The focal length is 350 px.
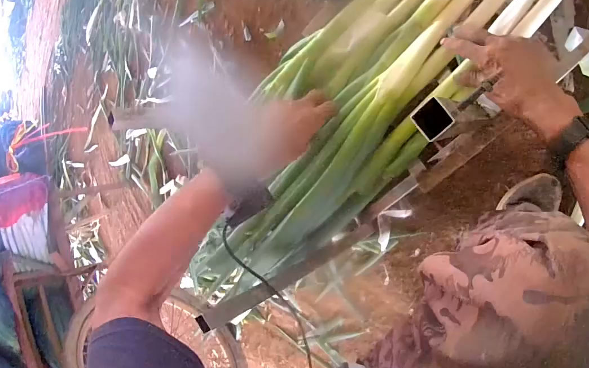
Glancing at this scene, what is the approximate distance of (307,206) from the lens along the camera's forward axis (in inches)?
19.96

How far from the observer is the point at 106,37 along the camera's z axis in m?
1.543

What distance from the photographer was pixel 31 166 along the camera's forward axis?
1090 mm

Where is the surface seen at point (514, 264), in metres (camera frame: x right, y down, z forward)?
(0.124, 0.050, 0.168)

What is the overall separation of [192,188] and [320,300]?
2.075 feet

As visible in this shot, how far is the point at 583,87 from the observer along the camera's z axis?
1.466ft

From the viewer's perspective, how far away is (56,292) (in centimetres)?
110.4

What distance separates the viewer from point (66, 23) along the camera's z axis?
2034mm

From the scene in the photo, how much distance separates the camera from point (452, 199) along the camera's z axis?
0.652 m

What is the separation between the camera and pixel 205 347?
4.691 ft

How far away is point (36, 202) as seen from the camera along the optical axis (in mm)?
967

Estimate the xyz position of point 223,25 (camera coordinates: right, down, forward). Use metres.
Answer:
(-0.232, -0.485, 0.983)

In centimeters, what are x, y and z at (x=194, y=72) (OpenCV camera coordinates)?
(-34.3, -36.5, 109.3)
